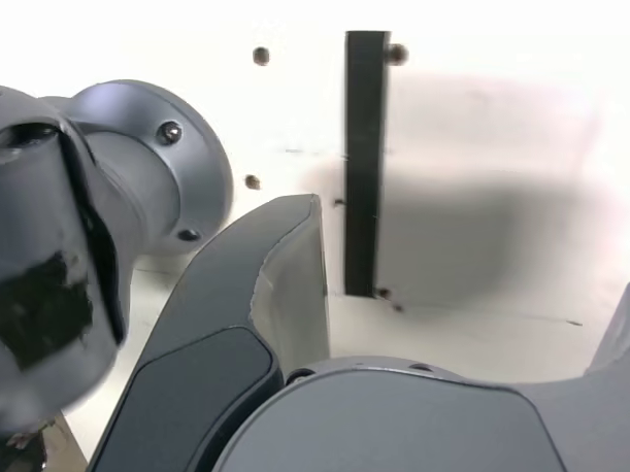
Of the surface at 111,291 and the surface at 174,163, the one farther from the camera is the surface at 174,163.
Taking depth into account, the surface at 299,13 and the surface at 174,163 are 0.095m apart.
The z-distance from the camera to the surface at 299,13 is 0.180m.
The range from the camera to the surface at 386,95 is 0.190m.
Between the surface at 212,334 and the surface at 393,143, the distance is 0.154m.
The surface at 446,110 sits 0.188m from the camera.
